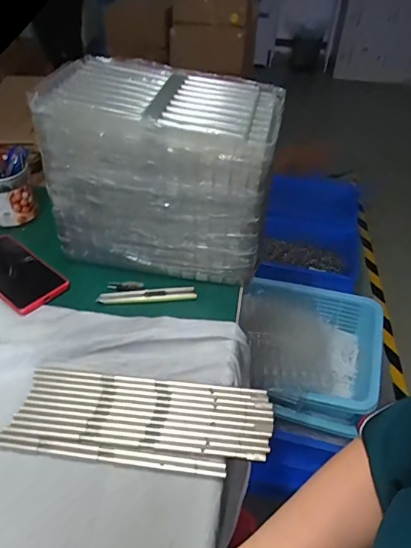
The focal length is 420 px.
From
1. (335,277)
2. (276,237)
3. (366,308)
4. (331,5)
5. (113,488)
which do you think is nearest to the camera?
(113,488)

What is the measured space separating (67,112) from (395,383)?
1247 mm

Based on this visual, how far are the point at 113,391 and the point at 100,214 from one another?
0.223 metres

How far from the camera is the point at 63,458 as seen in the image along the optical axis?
0.403m

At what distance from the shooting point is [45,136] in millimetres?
489

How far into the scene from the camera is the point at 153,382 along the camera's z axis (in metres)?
0.464

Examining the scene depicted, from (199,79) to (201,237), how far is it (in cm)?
19.9

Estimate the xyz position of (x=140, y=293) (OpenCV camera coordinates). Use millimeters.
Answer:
(-86, 25, 564)

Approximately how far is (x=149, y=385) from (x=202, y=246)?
0.612ft

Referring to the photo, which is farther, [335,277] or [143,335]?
[335,277]

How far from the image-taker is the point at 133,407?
443 millimetres

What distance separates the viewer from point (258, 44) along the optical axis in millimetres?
2548

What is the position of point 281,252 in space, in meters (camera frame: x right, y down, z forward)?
(0.284, -0.080, 1.586)

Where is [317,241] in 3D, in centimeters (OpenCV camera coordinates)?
(40.2, -11.6, 151.6)

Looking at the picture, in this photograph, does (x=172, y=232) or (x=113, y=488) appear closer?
(x=113, y=488)

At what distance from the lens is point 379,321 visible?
893mm

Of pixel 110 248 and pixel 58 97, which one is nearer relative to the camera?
pixel 58 97

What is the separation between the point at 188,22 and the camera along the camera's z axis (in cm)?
138.4

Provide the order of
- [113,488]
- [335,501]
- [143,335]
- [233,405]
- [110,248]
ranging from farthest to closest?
[110,248] → [143,335] → [233,405] → [113,488] → [335,501]

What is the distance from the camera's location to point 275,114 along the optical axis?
489 millimetres

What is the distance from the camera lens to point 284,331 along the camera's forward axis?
0.919m

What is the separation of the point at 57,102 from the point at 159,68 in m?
0.152

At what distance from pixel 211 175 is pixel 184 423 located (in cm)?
27.2
